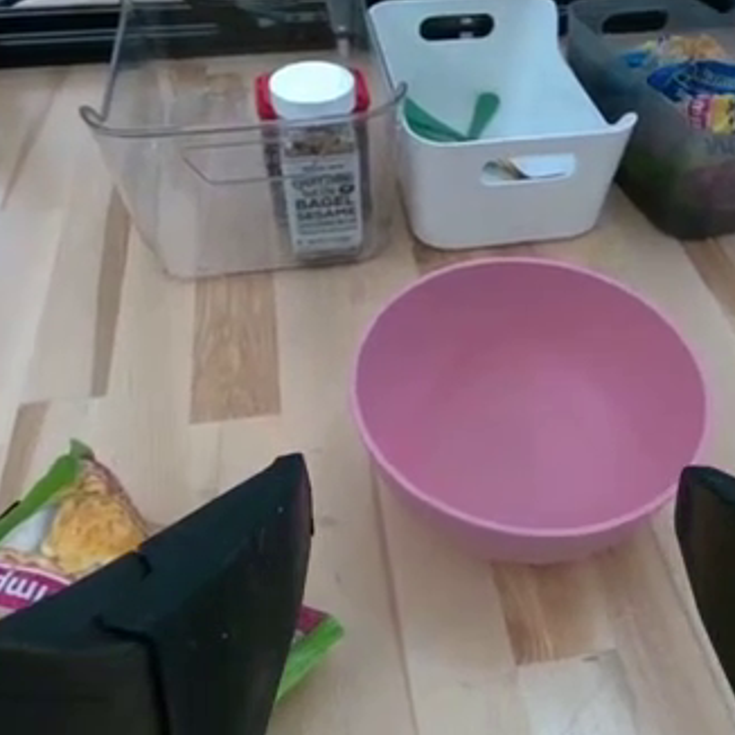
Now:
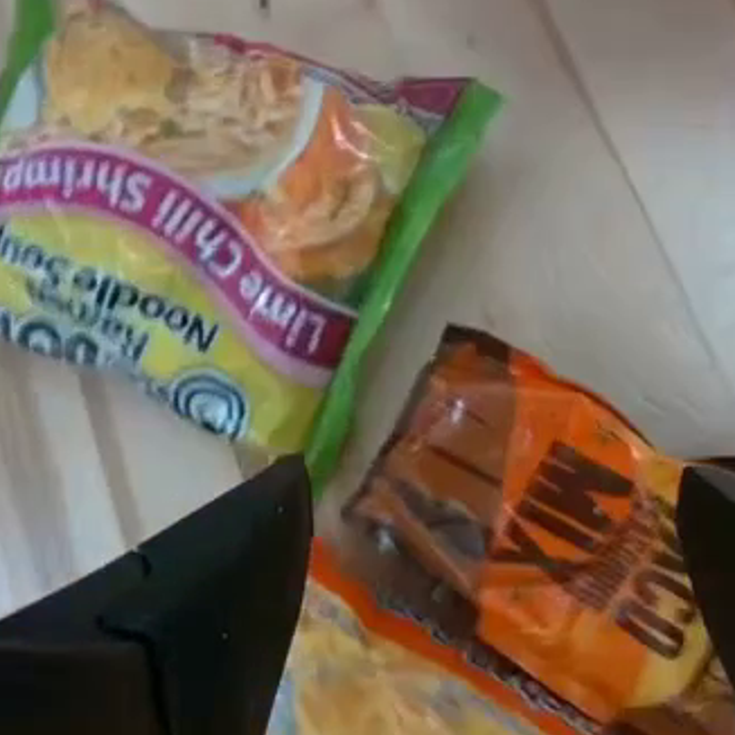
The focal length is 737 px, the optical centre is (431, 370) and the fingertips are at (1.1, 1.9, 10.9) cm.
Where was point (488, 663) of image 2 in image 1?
out of view
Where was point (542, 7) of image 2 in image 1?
[383, 546]
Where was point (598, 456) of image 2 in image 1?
out of view
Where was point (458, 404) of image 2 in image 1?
out of view
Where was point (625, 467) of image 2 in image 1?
out of view
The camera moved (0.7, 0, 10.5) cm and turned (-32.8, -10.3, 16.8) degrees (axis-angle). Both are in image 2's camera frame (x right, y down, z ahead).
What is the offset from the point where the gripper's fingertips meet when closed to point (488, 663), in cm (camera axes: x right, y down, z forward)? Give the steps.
Match in image 1: out of view, so can't triangulate
Depth ≈ 16.8 cm
Right of the camera = (x − centre x) × depth / focal length = (488 − 431) × 16.8 / 737 = 1.3 cm
Down from the camera = (y − centre y) × depth / focal length = (663 − 370) × 16.8 / 737 = 6.7 cm
From the fingertips = (right, down, depth) − fingertips = (1.3, 6.7, 16.8) − (1.1, 1.9, 10.9) = (0.2, 4.8, 5.9) cm
Between the fingers? no
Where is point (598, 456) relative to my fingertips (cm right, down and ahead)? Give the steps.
Match in image 1: out of view, so can't triangulate
Depth ≈ 16.8 cm
Right of the camera = (x − centre x) × depth / focal length = (598 − 431) × 16.8 / 737 = 3.8 cm
Down from the camera = (y − centre y) × depth / focal length = (456 − 370) × 16.8 / 737 = 2.0 cm
From the fingertips = (right, down, depth) − fingertips = (3.8, 2.0, 16.8) − (1.1, 1.9, 10.9) = (2.7, 0.1, 5.9) cm
Between the fingers? no
